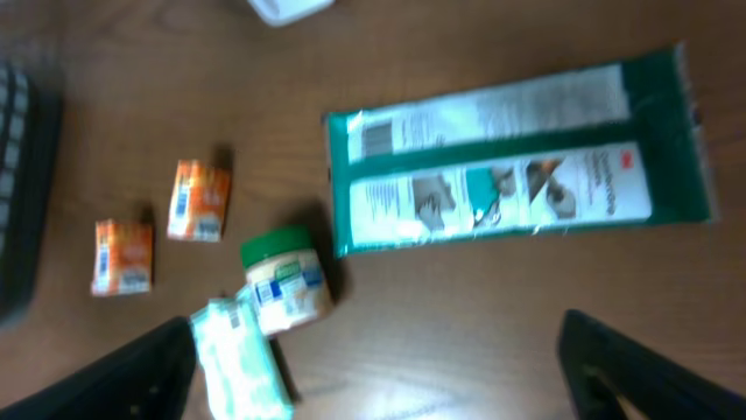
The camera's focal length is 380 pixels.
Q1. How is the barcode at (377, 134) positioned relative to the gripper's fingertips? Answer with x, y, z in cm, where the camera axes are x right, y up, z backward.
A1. (0.8, 10.5, -26.6)

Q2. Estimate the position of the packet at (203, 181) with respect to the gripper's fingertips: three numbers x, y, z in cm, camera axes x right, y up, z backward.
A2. (-16.7, 6.2, -28.6)

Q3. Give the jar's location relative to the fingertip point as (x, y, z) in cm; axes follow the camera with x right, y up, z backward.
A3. (-6.9, -2.5, -22.1)

